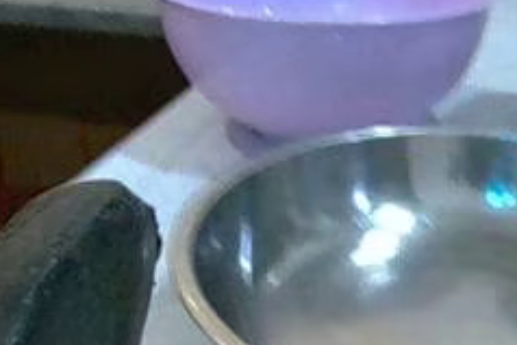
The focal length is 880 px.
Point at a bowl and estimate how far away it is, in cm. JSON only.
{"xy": [305, 42], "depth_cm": 31.4}
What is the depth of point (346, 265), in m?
0.269
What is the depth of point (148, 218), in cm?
9.9
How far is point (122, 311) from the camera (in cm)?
9.0
